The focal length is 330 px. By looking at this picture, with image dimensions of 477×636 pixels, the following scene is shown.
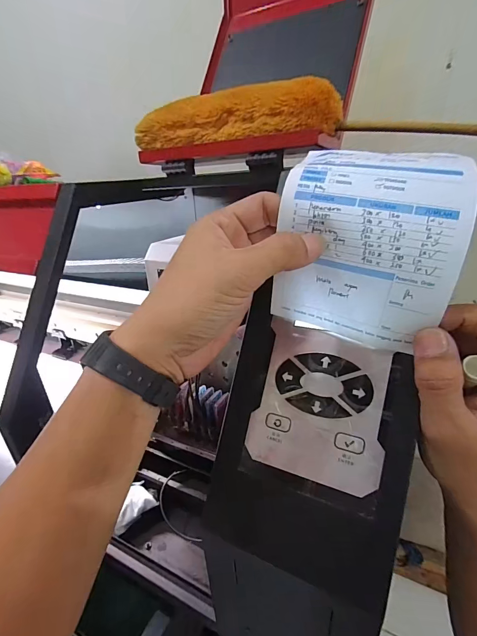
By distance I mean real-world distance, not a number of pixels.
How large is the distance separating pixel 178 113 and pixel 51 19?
17.57 inches

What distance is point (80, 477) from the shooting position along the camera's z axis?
0.538ft

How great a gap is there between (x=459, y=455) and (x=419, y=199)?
0.491 ft

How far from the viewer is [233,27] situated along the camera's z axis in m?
0.634

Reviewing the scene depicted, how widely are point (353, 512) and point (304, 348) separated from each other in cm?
11.0

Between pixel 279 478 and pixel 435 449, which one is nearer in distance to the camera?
pixel 435 449

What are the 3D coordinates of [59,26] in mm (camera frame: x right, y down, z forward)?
(-343, -552, 669)

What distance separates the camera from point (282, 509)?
0.214 meters

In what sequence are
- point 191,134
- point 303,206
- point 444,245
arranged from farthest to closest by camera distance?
point 191,134, point 303,206, point 444,245

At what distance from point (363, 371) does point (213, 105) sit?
1.240ft

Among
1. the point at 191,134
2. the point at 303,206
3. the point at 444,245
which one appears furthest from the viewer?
the point at 191,134

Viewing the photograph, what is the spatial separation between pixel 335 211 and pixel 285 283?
56 mm

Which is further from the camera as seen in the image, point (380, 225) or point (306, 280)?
point (306, 280)

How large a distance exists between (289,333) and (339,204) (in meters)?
0.093

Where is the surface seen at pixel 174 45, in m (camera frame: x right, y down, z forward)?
(-0.146, -0.609, 0.791)

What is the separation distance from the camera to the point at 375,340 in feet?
0.694

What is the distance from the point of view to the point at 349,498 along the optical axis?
0.201m

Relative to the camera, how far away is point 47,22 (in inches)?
25.87

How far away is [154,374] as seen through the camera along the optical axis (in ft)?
0.617

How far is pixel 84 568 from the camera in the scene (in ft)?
0.550

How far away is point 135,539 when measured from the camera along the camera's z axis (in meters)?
0.440

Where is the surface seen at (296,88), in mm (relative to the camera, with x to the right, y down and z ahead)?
(63, -248, 382)

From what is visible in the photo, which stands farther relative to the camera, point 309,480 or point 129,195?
point 129,195
